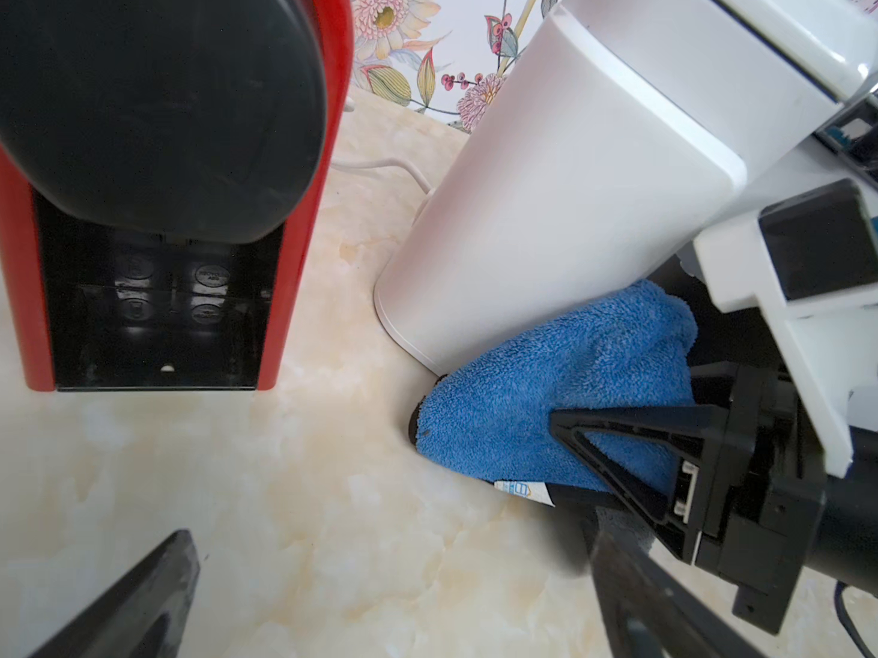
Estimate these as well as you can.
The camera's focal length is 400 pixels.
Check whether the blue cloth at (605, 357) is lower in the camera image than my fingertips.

no

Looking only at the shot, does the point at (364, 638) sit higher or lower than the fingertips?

lower

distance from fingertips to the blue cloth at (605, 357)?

0.146 m

